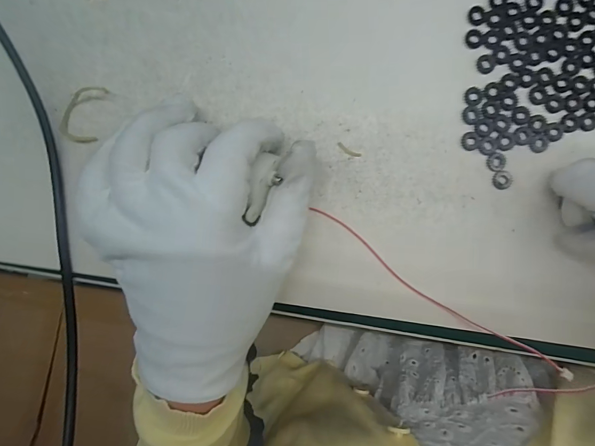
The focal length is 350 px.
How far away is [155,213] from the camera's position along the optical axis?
6.34 inches

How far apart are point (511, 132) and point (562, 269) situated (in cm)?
8.5

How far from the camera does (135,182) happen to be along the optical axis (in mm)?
166

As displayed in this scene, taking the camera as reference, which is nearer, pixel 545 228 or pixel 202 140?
pixel 202 140

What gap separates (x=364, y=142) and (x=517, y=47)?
102 mm

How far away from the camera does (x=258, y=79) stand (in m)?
0.21

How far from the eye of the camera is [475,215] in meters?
0.20

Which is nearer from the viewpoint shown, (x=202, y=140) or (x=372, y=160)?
(x=202, y=140)

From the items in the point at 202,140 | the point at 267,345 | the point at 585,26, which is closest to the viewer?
the point at 202,140

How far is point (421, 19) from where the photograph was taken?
202mm

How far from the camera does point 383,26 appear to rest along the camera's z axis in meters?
0.20

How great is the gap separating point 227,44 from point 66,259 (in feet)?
0.52

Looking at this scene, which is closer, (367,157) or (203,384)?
(203,384)

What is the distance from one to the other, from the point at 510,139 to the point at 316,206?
0.387ft

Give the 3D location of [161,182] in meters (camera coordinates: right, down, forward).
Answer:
(-0.062, -0.018, 0.163)

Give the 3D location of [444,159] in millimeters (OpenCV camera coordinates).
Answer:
(85, -37, 204)

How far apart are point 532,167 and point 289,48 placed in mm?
156

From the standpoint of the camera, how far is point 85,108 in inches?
8.32

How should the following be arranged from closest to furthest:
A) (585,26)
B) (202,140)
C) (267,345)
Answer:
(202,140) → (585,26) → (267,345)

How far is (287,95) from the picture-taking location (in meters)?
0.21

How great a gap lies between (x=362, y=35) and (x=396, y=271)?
137mm

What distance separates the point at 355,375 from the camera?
327mm

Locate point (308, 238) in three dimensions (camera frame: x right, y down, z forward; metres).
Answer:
(0.007, 0.009, 0.205)
